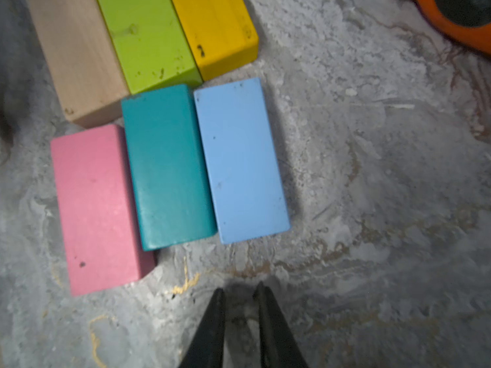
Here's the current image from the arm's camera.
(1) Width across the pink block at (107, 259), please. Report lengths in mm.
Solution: 28 millimetres.
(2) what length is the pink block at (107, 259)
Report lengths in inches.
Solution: 2.3 inches.
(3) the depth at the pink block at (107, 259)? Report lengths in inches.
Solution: 3.3 inches.
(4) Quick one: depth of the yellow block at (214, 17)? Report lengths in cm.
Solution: 9.5 centimetres.
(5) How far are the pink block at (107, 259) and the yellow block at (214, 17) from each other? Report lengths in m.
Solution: 0.102 metres.
